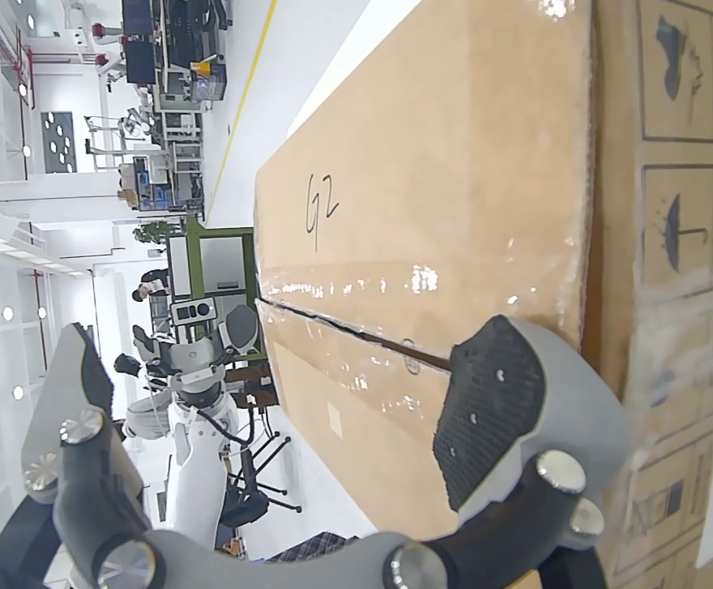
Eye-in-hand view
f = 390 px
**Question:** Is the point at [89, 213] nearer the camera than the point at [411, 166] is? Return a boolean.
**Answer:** false

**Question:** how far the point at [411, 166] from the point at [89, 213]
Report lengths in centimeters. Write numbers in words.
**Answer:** six hundred eight centimetres

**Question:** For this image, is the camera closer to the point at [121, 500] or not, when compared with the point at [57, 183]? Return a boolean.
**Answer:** true

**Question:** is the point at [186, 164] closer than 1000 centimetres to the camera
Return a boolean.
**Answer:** true

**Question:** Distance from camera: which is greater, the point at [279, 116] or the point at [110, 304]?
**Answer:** the point at [110, 304]

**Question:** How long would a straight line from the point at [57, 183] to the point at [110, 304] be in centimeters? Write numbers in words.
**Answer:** one hundred eighty-four centimetres

